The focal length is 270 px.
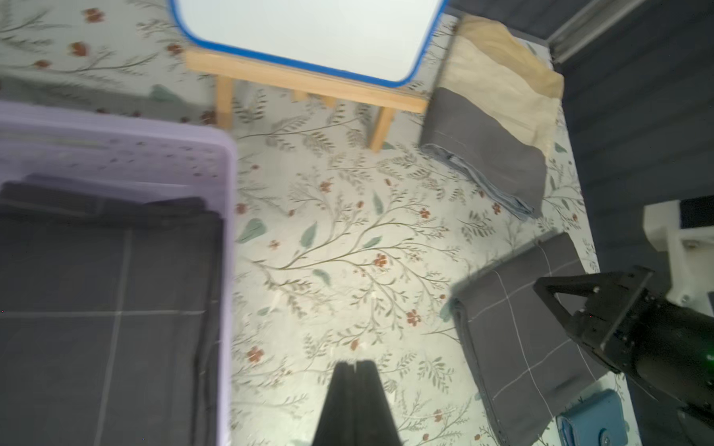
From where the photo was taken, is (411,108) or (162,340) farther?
(411,108)

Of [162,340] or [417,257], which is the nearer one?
[162,340]

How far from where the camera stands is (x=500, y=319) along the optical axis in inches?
13.53

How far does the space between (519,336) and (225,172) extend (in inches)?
15.60

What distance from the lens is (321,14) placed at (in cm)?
21.4

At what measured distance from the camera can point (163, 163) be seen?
0.746 feet

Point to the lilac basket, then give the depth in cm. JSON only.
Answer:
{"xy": [227, 233], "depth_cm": 19.7}

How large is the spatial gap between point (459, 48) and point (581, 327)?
16.10 inches

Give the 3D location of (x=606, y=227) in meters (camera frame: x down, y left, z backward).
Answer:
(0.008, -0.458, -0.502)

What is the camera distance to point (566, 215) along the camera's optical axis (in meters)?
0.459

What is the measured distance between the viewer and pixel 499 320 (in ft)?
1.126

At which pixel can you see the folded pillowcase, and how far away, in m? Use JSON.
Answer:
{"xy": [86, 315], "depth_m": 0.203}

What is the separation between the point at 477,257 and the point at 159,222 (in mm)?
377

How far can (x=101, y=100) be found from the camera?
0.827 feet

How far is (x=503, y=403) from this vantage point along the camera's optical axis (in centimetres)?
32.2

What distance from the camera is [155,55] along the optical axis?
0.910ft

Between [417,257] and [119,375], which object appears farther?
[417,257]

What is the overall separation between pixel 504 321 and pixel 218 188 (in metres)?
0.372

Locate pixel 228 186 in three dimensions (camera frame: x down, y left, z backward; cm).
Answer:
(-2.6, 10.0, -20.4)
